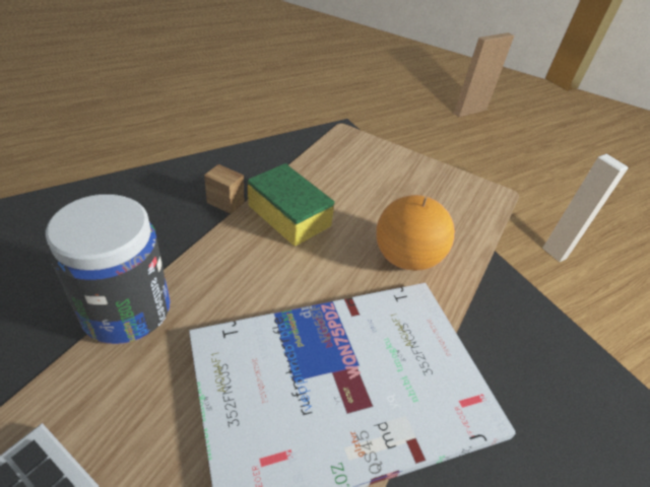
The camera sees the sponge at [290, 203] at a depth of 49.2 cm.
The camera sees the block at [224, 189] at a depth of 50.6 cm.
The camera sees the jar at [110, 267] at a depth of 33.6 cm.
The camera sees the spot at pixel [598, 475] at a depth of 36.1 cm.
